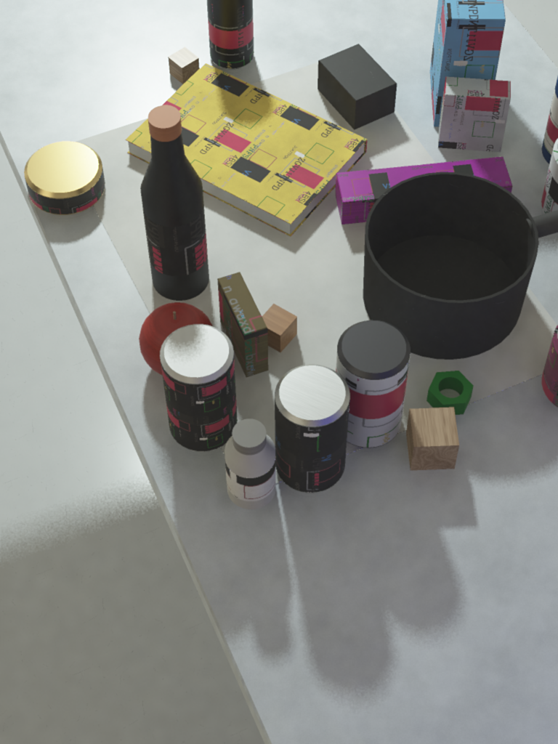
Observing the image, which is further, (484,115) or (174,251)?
(484,115)

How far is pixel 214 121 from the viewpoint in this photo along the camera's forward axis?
1.485 meters

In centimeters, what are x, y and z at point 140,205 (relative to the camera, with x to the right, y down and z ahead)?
(-15.2, -18.3, 144.0)

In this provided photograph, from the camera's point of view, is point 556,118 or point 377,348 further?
point 556,118

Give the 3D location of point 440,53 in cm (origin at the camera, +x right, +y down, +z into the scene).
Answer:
(17.8, -35.0, 144.2)

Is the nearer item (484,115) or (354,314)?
(354,314)

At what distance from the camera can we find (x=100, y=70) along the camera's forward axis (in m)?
1.567

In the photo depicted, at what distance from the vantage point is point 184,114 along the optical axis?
1.492 meters

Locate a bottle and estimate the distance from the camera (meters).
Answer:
(250,465), 1.162 meters

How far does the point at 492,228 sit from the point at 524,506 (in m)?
0.312

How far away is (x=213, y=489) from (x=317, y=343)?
19.8 centimetres

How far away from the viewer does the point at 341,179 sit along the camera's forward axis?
1412 mm

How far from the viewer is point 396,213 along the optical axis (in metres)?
1.358

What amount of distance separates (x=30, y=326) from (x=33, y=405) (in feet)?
0.535

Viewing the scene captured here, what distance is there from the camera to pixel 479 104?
143.0cm

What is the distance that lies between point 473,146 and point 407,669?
629 millimetres

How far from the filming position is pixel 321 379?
3.790ft

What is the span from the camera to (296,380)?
3.789ft
